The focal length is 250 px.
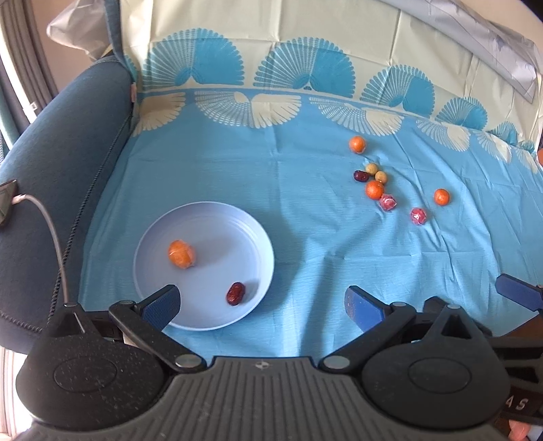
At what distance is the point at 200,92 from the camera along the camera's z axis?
0.570 metres

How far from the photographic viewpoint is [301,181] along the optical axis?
45.8 centimetres

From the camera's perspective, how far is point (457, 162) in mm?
532

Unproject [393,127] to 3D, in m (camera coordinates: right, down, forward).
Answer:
(0.348, -0.268, 0.579)

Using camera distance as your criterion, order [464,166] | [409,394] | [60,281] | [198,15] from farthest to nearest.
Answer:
1. [464,166]
2. [198,15]
3. [60,281]
4. [409,394]

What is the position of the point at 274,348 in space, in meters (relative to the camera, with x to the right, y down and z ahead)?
(0.013, 0.155, 0.295)

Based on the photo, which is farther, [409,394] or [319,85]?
[319,85]

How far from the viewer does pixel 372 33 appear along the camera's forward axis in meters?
0.470

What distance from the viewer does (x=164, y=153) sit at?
477mm

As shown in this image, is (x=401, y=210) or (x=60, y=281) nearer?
(x=60, y=281)

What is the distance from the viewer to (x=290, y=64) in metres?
0.542

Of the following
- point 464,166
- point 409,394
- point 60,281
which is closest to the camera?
point 409,394

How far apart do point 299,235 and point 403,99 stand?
1.892 ft

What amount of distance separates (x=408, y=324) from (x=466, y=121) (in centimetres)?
96.3

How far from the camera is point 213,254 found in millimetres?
360

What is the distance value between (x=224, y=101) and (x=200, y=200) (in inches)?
12.28

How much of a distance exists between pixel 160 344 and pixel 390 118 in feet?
2.424

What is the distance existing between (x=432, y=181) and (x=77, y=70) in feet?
3.950

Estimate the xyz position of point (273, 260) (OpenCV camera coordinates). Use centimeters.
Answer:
(1.2, 4.5, 34.0)

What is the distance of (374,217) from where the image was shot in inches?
16.59

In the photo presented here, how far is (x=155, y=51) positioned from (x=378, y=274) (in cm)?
67.6

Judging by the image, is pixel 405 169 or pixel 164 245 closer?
pixel 164 245

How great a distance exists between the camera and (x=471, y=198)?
453 mm
